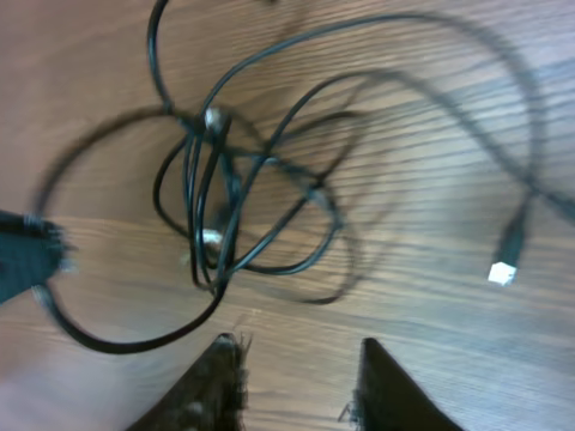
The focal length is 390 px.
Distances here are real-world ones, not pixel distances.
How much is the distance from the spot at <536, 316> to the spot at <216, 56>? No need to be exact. 34cm.
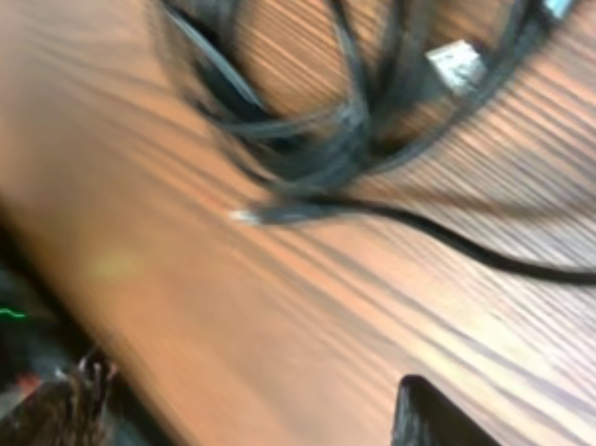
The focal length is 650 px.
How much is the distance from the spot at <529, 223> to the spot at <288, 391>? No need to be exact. 14cm.
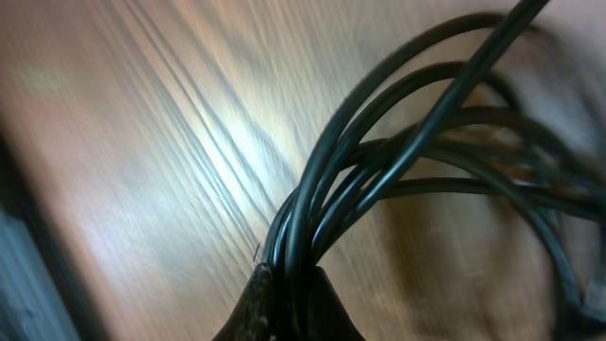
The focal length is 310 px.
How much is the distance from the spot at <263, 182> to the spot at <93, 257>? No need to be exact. 15cm.
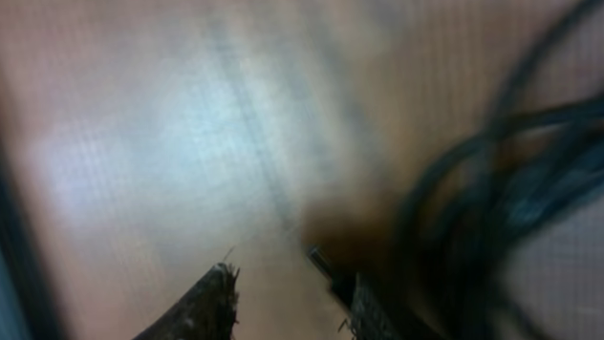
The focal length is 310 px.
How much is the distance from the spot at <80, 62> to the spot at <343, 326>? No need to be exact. 15cm.
